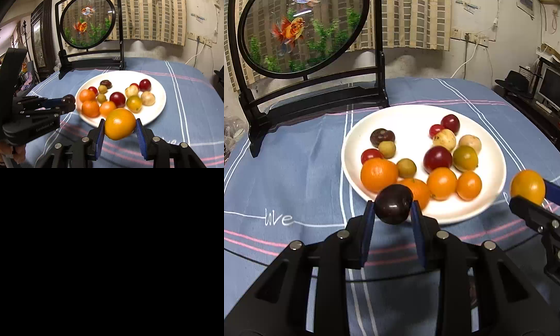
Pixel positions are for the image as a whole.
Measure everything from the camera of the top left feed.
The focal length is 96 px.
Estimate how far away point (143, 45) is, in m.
0.888
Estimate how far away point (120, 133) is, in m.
0.102
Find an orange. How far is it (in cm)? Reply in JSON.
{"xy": [120, 123], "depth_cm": 10.3}
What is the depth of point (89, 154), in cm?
6.4
